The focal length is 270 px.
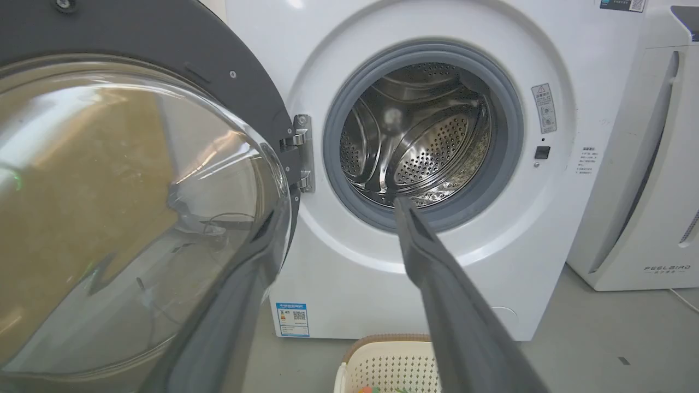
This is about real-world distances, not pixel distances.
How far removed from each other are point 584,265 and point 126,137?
3.674 ft

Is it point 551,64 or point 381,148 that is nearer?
point 551,64

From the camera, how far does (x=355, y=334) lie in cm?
60.8

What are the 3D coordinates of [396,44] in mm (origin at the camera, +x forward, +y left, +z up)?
(394, -75, 217)

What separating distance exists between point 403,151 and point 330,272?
448mm

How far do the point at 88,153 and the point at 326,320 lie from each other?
53.1 cm

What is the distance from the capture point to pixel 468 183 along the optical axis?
515 millimetres

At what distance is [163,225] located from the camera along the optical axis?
0.867 feet

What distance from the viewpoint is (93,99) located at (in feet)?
0.661

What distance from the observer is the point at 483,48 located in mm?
388

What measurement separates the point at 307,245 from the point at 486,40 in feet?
1.490

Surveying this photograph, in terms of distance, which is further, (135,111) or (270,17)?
(270,17)

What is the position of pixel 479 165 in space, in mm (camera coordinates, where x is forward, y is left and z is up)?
(498, -251, 45)

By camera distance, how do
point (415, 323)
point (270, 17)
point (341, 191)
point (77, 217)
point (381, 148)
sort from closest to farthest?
1. point (77, 217)
2. point (270, 17)
3. point (341, 191)
4. point (415, 323)
5. point (381, 148)

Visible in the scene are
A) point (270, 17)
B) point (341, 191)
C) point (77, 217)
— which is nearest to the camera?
point (77, 217)

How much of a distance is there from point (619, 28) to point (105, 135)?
63.1cm

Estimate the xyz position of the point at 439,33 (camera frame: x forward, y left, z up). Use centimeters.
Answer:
(38.4, -13.7, 22.8)

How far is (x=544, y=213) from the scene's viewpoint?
0.466m

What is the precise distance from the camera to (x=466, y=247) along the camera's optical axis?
52.1 centimetres

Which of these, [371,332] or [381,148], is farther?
[381,148]

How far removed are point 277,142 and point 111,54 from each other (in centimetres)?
19.7

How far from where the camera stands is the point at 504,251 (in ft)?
1.645

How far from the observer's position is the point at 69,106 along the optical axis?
193 mm
